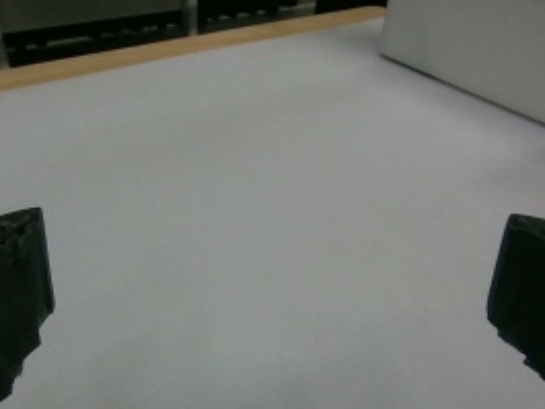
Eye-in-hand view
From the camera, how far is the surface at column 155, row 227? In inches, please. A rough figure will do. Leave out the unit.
10
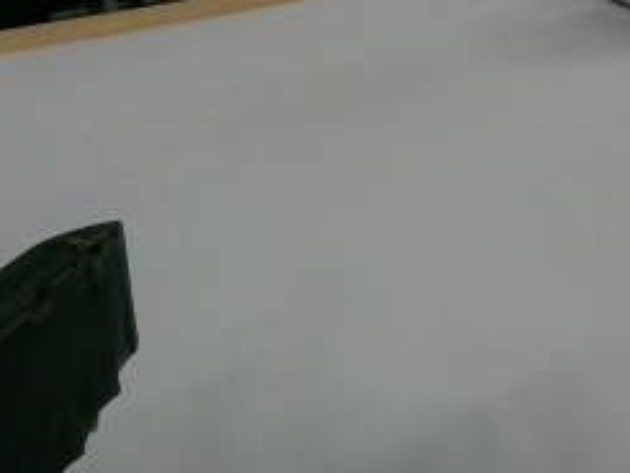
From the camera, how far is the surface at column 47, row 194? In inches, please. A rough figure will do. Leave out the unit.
10
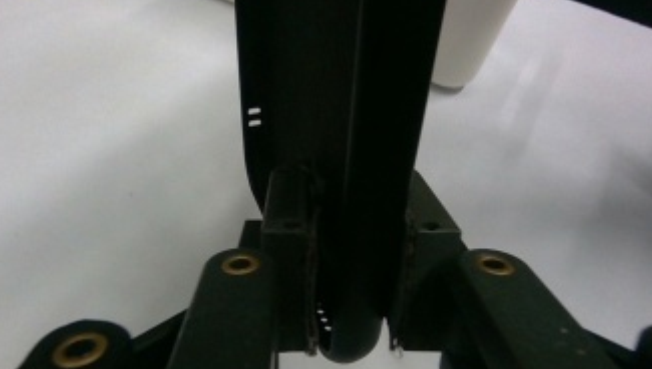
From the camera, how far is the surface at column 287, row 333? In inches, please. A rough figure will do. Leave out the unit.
3
